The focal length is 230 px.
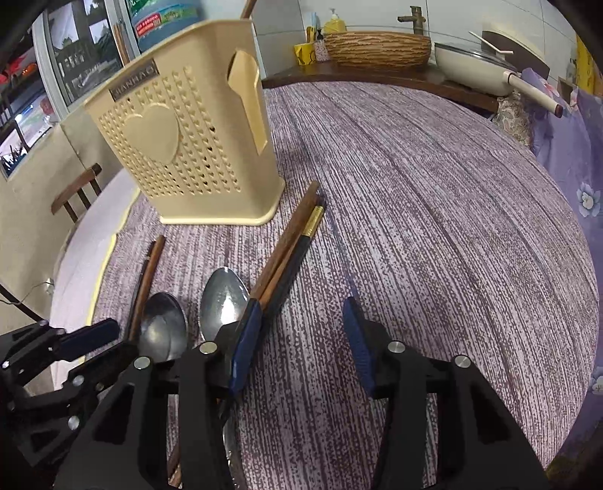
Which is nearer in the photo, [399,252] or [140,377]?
[140,377]

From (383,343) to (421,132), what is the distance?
28.7cm

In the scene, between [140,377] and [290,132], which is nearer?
[140,377]

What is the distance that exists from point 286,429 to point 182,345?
0.262 ft

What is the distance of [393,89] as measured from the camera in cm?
39.3

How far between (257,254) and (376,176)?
0.429ft

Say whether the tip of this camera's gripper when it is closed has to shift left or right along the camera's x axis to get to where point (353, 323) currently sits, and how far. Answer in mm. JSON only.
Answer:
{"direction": "right", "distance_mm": 23}

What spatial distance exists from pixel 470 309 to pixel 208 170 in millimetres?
200

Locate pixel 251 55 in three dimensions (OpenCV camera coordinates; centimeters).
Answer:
(-3.4, -13.0, 11.8)

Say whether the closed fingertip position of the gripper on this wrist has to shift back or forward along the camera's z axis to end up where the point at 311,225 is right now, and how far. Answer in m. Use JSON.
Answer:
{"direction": "forward", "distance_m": 0.042}

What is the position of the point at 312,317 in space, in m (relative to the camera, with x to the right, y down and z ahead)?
(0.007, 0.043, 0.133)

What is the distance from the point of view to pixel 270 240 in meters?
0.176

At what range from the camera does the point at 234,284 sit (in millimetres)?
137

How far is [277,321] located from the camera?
13.4 cm

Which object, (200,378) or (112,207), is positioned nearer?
(200,378)

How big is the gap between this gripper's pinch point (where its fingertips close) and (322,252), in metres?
0.046

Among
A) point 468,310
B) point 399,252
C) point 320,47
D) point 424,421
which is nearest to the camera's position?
point 424,421

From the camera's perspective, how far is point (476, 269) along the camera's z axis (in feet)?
0.422

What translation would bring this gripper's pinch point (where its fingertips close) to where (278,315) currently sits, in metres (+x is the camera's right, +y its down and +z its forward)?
(-0.015, 0.007, 0.008)

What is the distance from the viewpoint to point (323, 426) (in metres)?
0.092

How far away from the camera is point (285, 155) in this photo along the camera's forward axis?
0.252 metres

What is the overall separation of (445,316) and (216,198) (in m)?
0.183

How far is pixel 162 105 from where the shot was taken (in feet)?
0.347

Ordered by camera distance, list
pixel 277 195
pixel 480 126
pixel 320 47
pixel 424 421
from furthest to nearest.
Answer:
pixel 320 47 → pixel 480 126 → pixel 277 195 → pixel 424 421

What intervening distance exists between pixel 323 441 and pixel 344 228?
0.466 ft

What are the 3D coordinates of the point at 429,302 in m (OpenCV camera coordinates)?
(0.079, 0.036, 0.124)

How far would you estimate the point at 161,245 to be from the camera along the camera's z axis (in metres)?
0.191
